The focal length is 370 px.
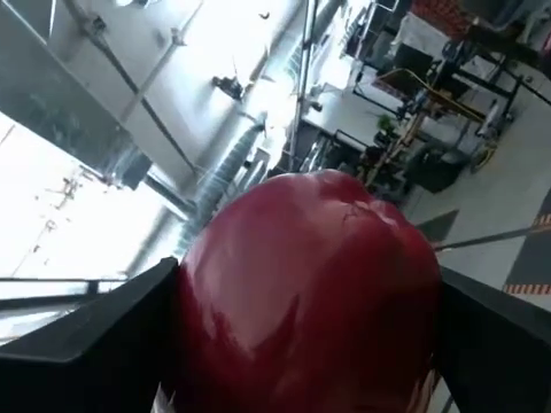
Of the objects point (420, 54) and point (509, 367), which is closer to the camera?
point (509, 367)

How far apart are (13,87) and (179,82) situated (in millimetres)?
1767

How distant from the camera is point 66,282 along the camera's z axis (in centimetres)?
184.0

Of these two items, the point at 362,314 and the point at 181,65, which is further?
the point at 181,65

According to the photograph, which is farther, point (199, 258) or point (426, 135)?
point (426, 135)

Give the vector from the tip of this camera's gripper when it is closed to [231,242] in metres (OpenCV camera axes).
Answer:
(-0.017, -0.011, -0.026)

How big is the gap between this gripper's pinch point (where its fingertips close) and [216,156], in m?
4.158

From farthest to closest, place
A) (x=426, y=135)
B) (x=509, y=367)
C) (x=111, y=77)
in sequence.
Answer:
(x=426, y=135) > (x=111, y=77) > (x=509, y=367)

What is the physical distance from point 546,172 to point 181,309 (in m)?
2.983

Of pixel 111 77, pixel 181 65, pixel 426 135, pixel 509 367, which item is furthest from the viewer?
pixel 426 135

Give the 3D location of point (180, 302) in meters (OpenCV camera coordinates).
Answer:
(-0.022, 0.023, 0.087)

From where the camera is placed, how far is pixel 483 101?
3.564m

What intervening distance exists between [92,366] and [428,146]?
4160 millimetres

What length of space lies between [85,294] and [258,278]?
2289mm

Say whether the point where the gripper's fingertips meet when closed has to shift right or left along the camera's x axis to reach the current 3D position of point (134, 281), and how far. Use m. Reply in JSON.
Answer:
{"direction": "left", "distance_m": 0.040}

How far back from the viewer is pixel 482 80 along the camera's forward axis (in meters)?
3.493

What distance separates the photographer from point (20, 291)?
1550mm

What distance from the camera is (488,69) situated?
140.75 inches

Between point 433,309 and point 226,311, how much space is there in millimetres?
48

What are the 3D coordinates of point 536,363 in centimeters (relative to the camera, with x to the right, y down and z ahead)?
(4.4, 2.7, 6.4)

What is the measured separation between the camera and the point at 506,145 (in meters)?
3.219

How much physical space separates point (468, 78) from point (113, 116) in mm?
3159

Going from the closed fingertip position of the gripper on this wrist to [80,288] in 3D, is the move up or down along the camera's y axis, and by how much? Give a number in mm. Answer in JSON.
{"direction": "down", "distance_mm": 430}

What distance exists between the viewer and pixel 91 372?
0.194 ft

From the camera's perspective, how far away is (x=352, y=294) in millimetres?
75

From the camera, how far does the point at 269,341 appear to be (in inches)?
2.89

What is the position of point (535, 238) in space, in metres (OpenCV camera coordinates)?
(1.527, 0.186, 2.215)
